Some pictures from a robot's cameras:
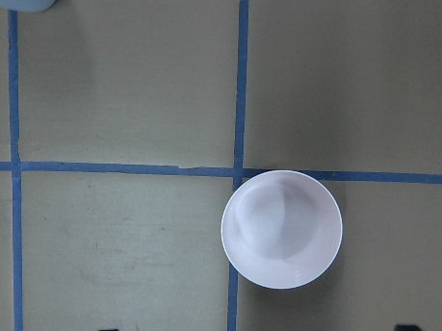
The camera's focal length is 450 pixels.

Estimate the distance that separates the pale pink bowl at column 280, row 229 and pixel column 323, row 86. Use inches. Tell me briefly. roughly 6.2 inches
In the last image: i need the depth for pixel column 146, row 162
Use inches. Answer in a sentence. Pixel column 146, row 162 sits about 18.8 inches away.
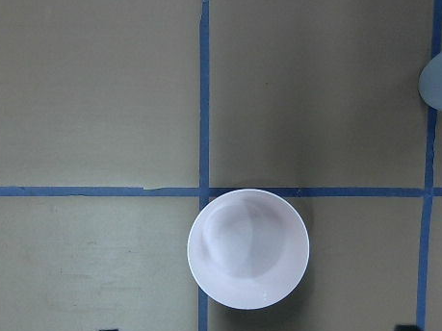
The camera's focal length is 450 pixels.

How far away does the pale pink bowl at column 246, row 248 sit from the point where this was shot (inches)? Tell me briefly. Looks like 18.6 inches.
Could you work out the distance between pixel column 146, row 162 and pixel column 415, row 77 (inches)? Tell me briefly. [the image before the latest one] Straight line: 11.6 inches.
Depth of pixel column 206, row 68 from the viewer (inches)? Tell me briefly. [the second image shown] Approximately 18.2 inches.
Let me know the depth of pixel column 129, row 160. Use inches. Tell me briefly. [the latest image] 18.4 inches or so.
